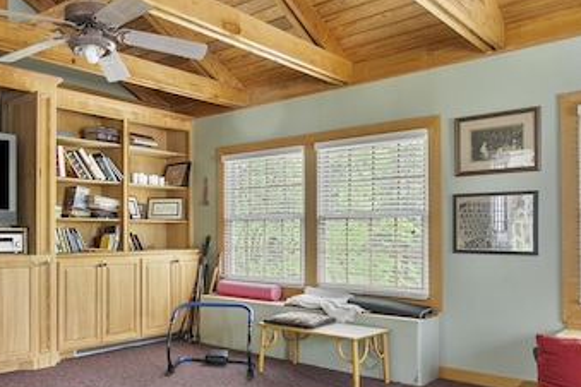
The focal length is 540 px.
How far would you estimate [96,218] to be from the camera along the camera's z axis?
5.21 metres

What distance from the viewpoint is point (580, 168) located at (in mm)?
4165

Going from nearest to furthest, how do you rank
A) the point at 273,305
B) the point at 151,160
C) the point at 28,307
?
the point at 28,307
the point at 273,305
the point at 151,160

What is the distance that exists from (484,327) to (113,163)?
3.73 metres

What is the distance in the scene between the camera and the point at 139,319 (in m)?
5.31

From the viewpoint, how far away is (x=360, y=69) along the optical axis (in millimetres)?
5255

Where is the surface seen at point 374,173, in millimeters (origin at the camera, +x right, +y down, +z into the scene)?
(703, -154, 5071)

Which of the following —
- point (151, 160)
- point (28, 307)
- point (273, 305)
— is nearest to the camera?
point (28, 307)

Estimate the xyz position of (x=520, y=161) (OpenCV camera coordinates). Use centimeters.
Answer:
(162, -20, 438)

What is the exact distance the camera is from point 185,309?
5.80 meters

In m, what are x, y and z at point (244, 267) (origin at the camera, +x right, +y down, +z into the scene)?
(-0.51, 0.81, 5.83)

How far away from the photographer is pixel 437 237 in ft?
15.4

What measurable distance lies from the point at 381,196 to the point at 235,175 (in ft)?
5.60

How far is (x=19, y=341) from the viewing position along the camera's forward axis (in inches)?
163

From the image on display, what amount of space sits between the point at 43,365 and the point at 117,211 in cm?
175

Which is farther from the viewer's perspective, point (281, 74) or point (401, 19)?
point (281, 74)

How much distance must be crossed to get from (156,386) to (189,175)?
9.34 ft

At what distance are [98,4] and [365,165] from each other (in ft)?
9.52

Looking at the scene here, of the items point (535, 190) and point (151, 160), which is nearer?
point (535, 190)

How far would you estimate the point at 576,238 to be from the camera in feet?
13.6

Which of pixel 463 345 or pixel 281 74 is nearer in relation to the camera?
pixel 463 345

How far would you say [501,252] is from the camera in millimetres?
4403

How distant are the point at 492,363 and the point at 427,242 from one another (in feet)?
3.46
